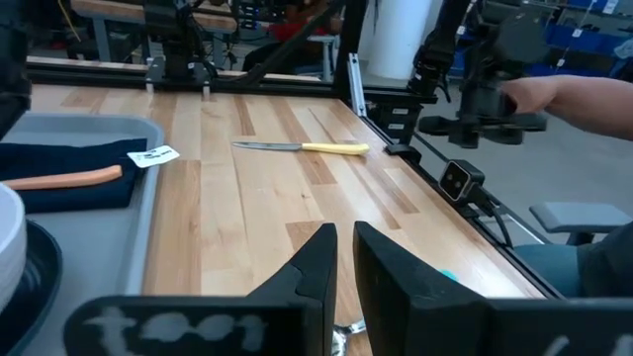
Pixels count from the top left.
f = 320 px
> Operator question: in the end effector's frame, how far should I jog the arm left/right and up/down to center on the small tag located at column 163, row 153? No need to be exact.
The gripper should go 20 cm to the left and 5 cm down.
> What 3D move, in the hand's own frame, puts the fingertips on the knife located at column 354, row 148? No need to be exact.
Measured from the fingertips in the end effector's frame, the knife located at column 354, row 148 lies 5 cm to the right, 7 cm down and 41 cm forward.
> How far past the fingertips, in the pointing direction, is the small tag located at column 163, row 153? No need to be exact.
It's 28 cm.
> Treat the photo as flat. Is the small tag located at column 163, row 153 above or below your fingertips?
In the photo, the small tag located at column 163, row 153 is above the fingertips.
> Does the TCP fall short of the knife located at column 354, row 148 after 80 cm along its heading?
no
